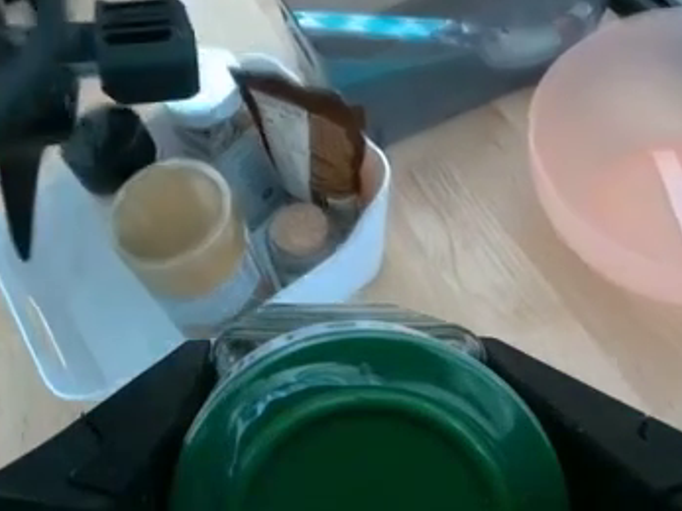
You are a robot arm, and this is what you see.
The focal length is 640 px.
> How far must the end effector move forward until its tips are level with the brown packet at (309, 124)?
21.0 centimetres
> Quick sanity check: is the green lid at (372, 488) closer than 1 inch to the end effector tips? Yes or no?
No
